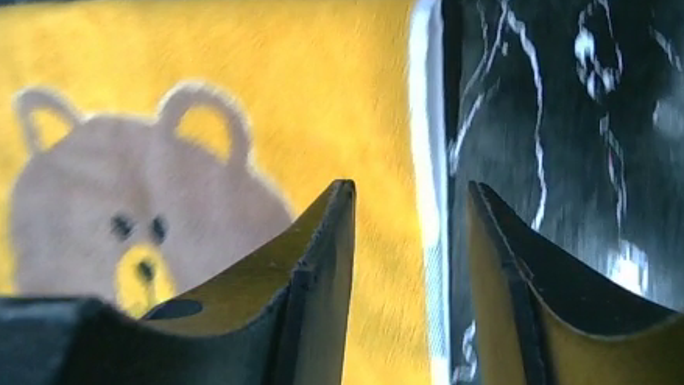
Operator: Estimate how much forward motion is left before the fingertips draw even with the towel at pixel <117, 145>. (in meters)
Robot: 0.06 m.
